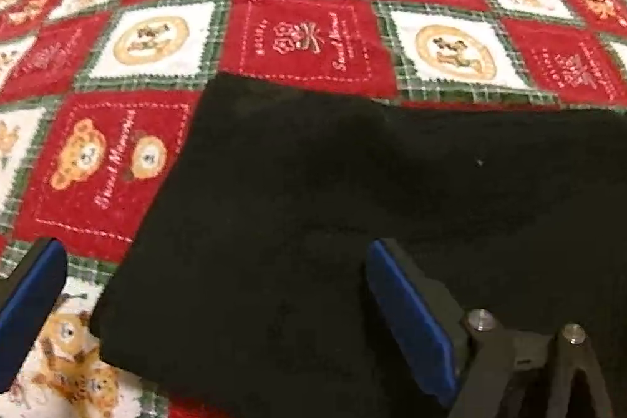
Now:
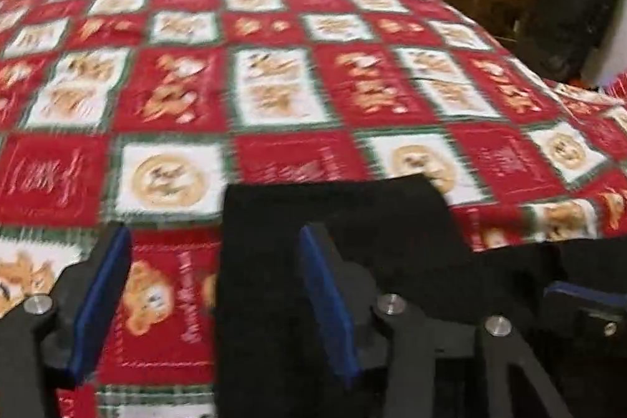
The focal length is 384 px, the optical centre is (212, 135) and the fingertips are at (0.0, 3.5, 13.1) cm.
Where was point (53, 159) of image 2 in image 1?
[306, 20]
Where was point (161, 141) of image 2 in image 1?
[429, 12]
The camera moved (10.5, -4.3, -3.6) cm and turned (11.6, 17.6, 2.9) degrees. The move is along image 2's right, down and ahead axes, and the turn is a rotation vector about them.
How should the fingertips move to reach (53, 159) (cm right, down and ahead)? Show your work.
In image 1: (306, 20)
Lens distortion: too large to triangulate
Depth by eye ≈ 27.4 cm
Right of the camera ≈ -12.1 cm
Down from the camera ≈ 1.8 cm
From the fingertips = (right, down, depth) - fingertips = (-12.1, 1.8, 27.4) - (0.0, 3.5, 13.1) = (-12.1, -1.7, 14.3) cm
If I closed now, would that point be between the fingertips? no
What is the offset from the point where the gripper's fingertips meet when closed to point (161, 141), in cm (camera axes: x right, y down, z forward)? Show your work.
In image 1: (429, 12)
Lens distortion: too large to triangulate
Depth by eye ≈ 29.1 cm
Right of the camera = (x - centre x) · depth / focal length = (161 - 212) · 29.1 / 384 = -3.9 cm
Down from the camera = (y - centre y) · depth / focal length = (141 - 135) · 29.1 / 384 = 0.5 cm
From the fingertips = (right, down, depth) - fingertips = (-3.9, 0.5, 29.1) - (0.0, 3.5, 13.1) = (-3.9, -3.0, 16.0) cm
If I closed now, would that point be between the fingertips? no
